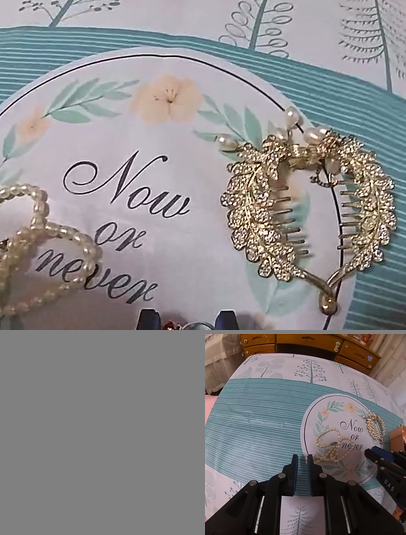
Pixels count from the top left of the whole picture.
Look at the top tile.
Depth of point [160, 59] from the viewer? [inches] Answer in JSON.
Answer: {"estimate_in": 7}
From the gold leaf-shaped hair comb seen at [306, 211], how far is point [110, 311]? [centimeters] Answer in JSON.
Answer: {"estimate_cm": 9}
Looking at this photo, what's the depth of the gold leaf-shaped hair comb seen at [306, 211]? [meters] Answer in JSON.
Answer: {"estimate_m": 0.14}
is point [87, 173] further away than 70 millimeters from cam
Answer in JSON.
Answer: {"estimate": true}
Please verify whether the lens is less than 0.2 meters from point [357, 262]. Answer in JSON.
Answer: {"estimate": true}
